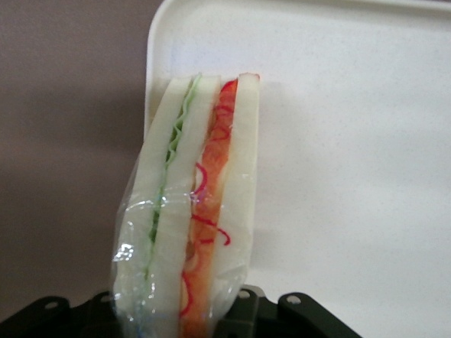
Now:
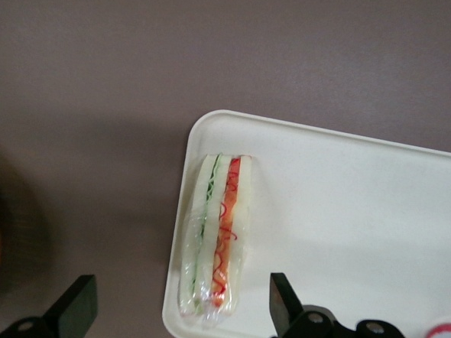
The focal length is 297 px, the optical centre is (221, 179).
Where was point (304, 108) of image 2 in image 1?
out of view
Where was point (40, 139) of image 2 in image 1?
out of view
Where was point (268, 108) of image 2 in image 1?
out of view
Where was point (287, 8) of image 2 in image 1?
out of view
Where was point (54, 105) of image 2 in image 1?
out of view
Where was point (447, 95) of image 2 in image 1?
out of view
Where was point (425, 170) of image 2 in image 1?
out of view
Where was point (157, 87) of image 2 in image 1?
out of view
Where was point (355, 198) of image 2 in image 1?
[448, 141]
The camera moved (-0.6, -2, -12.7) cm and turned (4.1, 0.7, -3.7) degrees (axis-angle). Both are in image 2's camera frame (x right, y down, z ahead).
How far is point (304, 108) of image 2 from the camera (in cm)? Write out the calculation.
Match in image 1: out of view, so can't triangulate
Depth ≈ 28.7 cm
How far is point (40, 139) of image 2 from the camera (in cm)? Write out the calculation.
Match in image 1: out of view, so can't triangulate
Depth ≈ 31.7 cm
